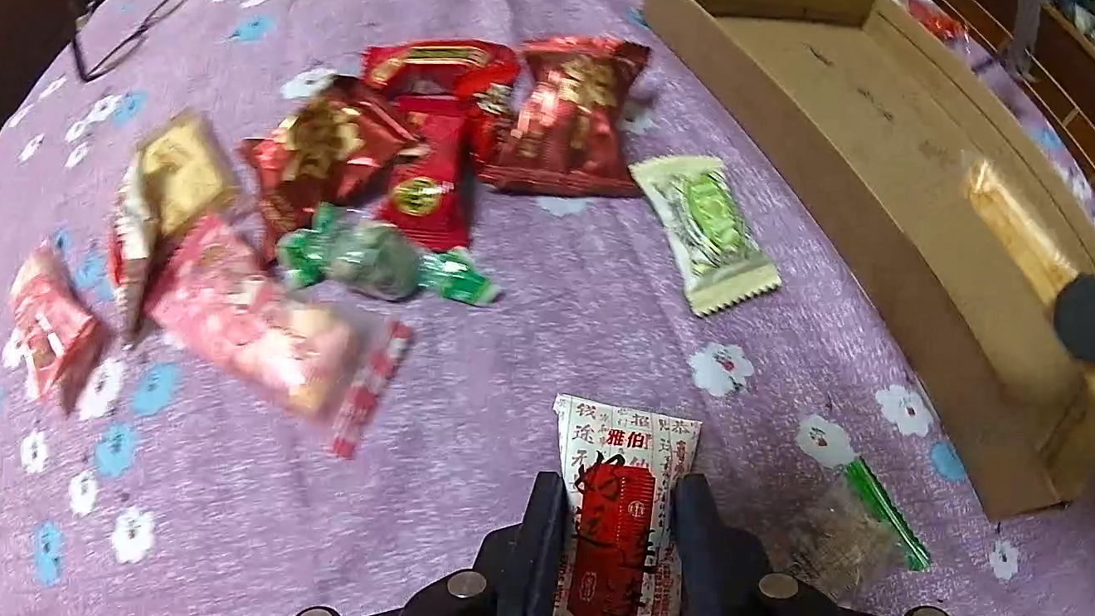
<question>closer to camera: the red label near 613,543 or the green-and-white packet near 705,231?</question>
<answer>the red label</answer>
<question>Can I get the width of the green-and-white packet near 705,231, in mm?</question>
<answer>about 27 mm</answer>
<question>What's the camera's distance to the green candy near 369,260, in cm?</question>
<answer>about 13.3 cm</answer>
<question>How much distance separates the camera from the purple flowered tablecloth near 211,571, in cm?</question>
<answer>about 10.0 cm</answer>
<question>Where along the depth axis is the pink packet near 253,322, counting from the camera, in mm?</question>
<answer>about 115 mm</answer>
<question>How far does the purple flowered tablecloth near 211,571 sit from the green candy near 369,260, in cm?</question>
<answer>about 10.4 cm</answer>
